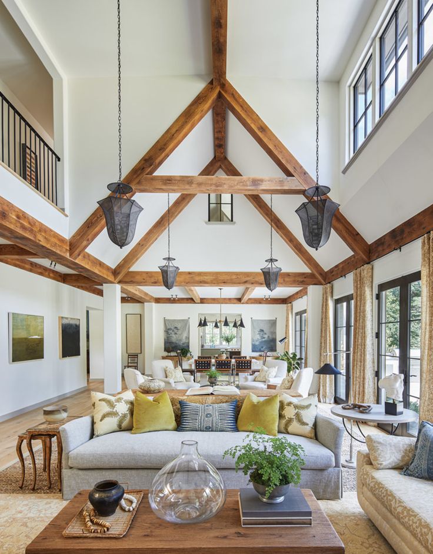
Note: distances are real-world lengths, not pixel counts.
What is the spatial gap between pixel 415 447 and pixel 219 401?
192 centimetres

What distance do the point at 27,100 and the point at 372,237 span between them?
5949 millimetres

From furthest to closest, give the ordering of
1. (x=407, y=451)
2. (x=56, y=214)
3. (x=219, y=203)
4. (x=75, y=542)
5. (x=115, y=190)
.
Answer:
(x=219, y=203) > (x=56, y=214) > (x=115, y=190) > (x=407, y=451) > (x=75, y=542)

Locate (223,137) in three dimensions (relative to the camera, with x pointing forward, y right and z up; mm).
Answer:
(7297, 132, 2512)

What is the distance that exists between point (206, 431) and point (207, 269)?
5.63 m

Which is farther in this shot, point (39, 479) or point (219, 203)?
point (219, 203)

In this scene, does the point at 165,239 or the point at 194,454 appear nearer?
the point at 194,454

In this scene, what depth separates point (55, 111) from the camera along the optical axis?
5785mm

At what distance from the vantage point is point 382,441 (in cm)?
305

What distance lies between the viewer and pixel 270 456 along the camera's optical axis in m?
2.41

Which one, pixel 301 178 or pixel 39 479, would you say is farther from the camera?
pixel 301 178

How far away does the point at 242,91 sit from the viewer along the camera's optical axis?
5883 millimetres

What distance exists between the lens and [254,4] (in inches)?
181

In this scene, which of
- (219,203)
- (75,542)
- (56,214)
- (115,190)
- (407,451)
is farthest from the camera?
(219,203)

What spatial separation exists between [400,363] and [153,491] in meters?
3.94

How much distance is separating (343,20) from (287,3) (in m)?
0.75

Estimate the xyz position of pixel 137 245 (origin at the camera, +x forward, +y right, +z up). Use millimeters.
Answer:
(8602, -1677, 667)

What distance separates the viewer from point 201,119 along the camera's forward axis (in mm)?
5906

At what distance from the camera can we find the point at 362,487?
3141 millimetres

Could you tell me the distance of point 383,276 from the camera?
5.83m

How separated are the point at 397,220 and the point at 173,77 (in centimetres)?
362

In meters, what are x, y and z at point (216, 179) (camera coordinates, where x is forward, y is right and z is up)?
(5.69, 0.00, 1.37)

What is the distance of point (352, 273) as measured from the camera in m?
7.20
